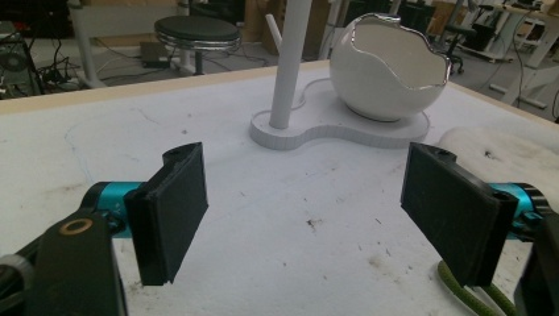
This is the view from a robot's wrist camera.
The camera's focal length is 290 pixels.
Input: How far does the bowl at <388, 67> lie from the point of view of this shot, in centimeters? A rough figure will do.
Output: 28 centimeters.
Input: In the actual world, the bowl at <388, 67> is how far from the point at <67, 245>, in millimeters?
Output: 292 millimeters.
